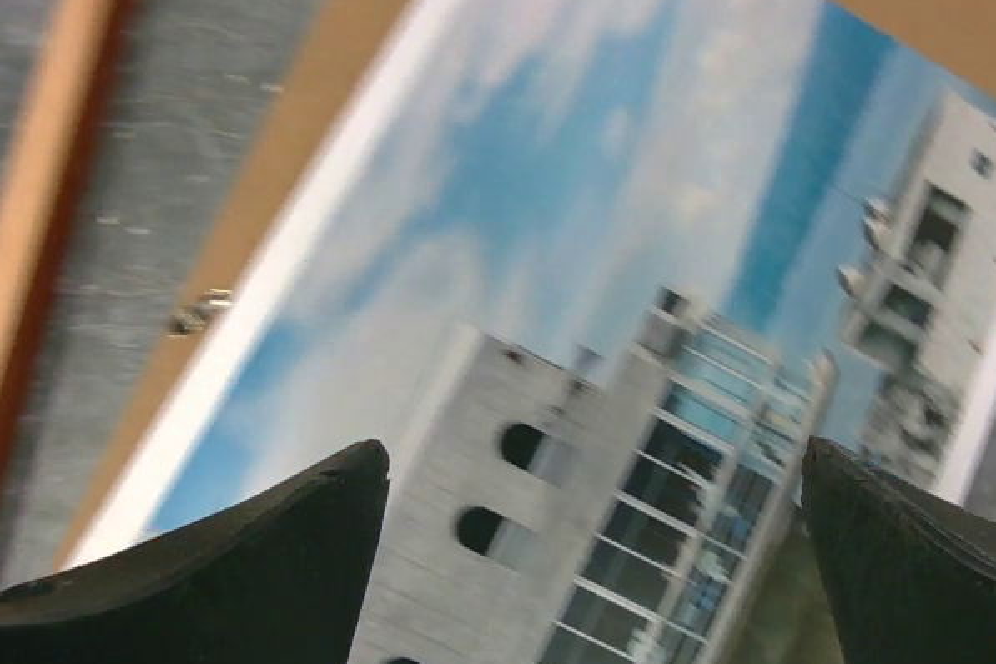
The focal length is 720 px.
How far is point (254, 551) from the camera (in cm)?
9.3
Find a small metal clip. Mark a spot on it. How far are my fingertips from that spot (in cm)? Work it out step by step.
Where the fingertips would meet: pixel (591, 454), depth ≈ 14.9 cm
Small metal clip: pixel (191, 319), depth ≈ 25.9 cm
Forward = object depth - fingertip depth = 25.9 - 14.9 = 11.0 cm
Right of the fingertips ≈ -14.6 cm
Down from the fingertips ≈ -3.6 cm
Straight-line distance = √(forward² + right² + down²) = √(11.0² + (-14.6)² + (-3.6)²) = 18.6 cm
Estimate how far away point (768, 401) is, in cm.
29.9
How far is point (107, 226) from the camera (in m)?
0.260
